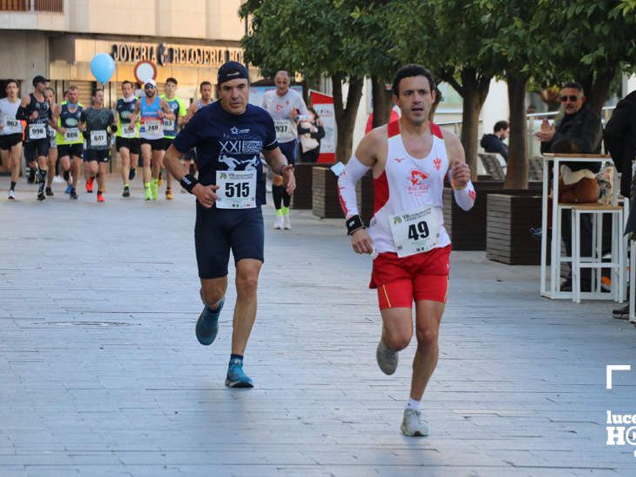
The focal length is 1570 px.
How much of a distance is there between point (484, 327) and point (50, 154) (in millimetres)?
17001

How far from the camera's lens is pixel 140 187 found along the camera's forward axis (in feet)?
112

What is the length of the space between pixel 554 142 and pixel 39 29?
35108 millimetres

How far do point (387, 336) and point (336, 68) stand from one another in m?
16.6

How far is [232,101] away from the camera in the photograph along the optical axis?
28.9ft

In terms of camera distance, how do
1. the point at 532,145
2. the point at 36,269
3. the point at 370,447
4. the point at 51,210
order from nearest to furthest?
the point at 370,447, the point at 36,269, the point at 51,210, the point at 532,145

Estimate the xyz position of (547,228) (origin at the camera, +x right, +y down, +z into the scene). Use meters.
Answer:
(2.00, -0.09, 13.71)

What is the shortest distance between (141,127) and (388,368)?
19.4 m

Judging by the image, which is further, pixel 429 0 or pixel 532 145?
pixel 532 145

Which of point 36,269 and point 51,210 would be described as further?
point 51,210

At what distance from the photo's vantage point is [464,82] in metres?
20.7

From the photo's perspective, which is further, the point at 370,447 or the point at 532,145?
the point at 532,145

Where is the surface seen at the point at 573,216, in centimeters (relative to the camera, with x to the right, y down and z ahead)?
(210, -18, 1294)

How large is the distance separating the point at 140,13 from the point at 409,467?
4464cm

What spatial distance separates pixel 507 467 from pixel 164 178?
29.8m

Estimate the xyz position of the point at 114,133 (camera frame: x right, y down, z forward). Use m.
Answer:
(-3.72, -1.92, 28.73)

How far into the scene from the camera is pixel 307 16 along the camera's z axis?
77.7ft

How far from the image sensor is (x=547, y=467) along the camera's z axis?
21.9 ft

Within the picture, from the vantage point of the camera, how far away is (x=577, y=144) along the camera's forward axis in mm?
13321

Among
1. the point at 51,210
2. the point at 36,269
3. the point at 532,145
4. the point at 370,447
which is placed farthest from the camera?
the point at 532,145

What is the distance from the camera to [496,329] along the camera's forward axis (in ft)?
36.6

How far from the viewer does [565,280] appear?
1423cm

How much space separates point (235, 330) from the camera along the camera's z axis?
8734 mm
